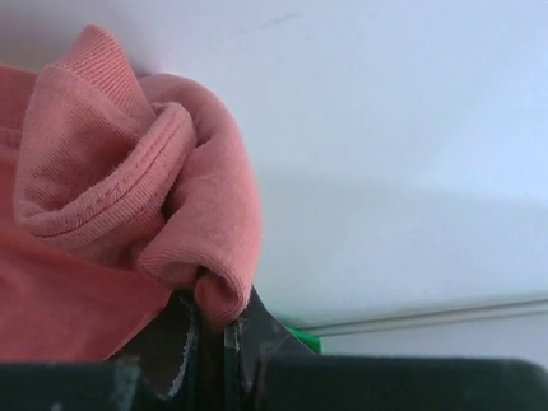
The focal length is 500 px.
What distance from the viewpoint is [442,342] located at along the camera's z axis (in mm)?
949

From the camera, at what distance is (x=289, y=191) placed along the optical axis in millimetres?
452

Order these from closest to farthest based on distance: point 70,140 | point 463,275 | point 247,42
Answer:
point 70,140
point 247,42
point 463,275

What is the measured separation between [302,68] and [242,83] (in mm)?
37

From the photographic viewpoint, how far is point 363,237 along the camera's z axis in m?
0.58

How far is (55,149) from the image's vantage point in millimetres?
152

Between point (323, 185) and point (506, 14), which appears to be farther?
point (323, 185)

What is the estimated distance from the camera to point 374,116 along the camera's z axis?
0.35m

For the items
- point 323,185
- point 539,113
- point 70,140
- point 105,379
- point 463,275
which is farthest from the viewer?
point 463,275

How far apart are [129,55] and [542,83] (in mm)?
256

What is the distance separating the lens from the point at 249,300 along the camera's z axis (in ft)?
0.36

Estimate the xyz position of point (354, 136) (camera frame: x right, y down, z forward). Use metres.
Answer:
(0.058, -0.050, 0.373)

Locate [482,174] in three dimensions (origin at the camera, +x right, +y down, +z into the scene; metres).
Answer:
(0.180, -0.026, 0.450)

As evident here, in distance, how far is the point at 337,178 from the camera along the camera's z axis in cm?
43.4

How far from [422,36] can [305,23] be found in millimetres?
67

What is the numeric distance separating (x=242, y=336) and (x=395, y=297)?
820 mm

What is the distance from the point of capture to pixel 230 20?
256mm

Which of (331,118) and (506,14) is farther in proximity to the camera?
(331,118)

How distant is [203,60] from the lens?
0.923 ft

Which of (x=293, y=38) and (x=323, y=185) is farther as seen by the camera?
(x=323, y=185)

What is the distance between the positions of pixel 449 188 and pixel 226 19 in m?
0.29

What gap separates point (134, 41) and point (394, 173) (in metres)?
0.25

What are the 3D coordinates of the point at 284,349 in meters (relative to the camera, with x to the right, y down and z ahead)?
(0.002, 0.024, 0.083)
